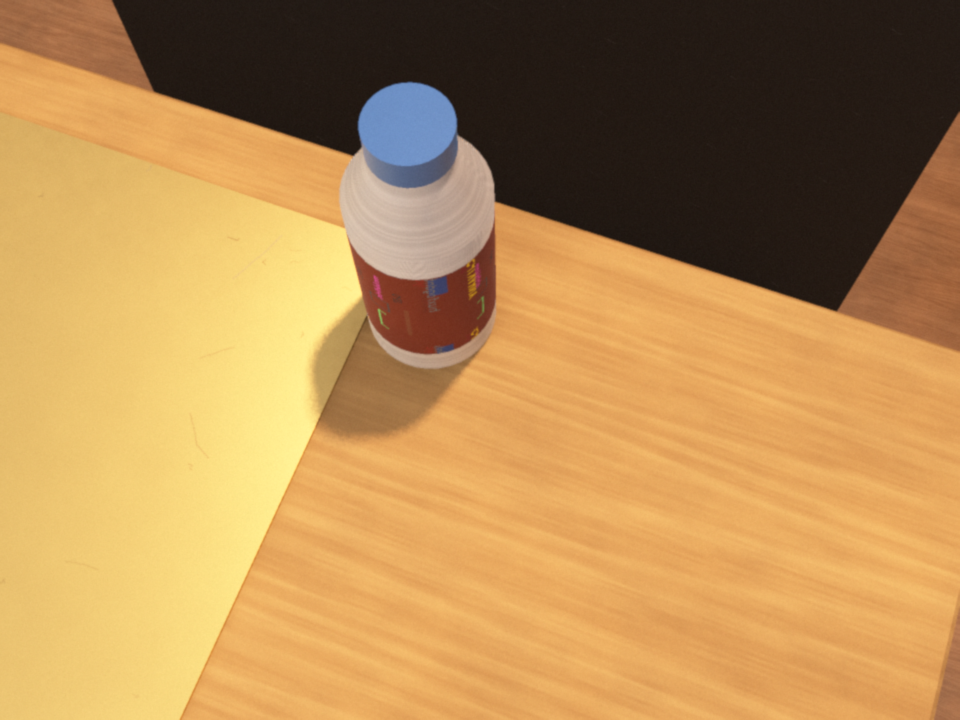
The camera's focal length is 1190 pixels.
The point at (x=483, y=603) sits 17.5 in from the camera.
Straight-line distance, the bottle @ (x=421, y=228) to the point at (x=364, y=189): 0.9 in.
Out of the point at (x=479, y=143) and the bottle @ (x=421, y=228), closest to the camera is the bottle @ (x=421, y=228).
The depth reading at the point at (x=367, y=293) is 17.2 in.
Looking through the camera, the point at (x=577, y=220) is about 48.9 in away.
